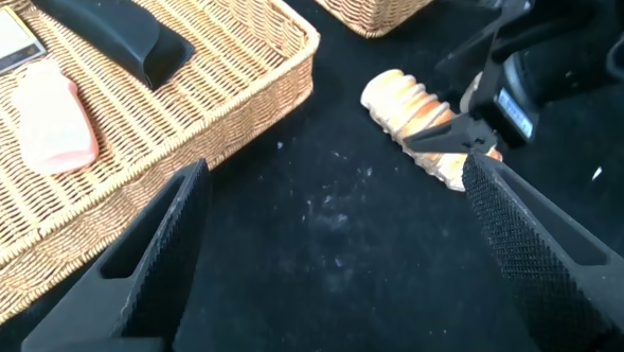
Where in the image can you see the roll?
[416, 106]
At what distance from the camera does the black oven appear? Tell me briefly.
The camera can't see the black oven from here.
